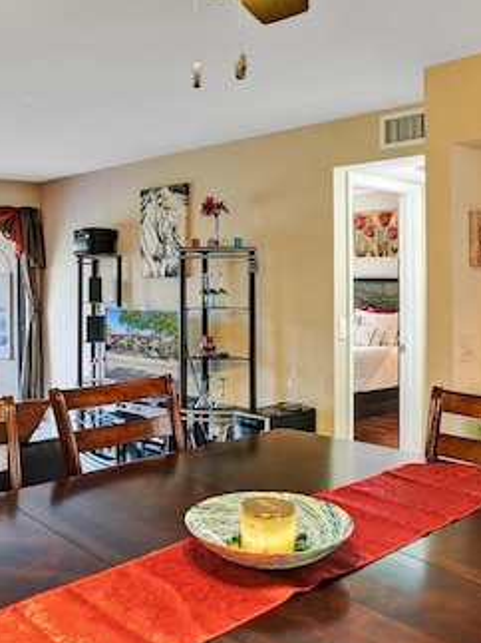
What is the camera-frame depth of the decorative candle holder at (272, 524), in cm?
123.9
